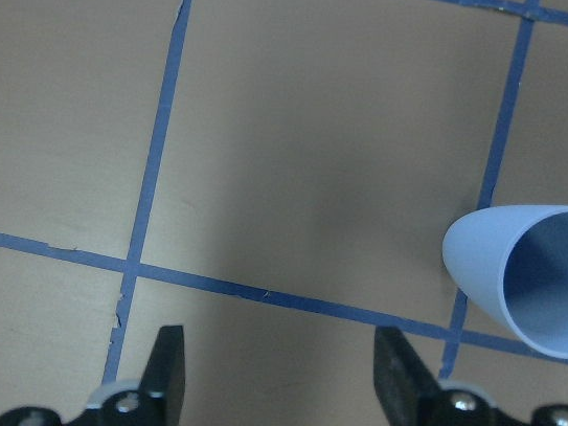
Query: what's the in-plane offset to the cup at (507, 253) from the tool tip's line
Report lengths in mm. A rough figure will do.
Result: 125 mm right and 8 mm up in the gripper's frame.
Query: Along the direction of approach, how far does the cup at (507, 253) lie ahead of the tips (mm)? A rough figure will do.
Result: The cup at (507, 253): 92 mm.
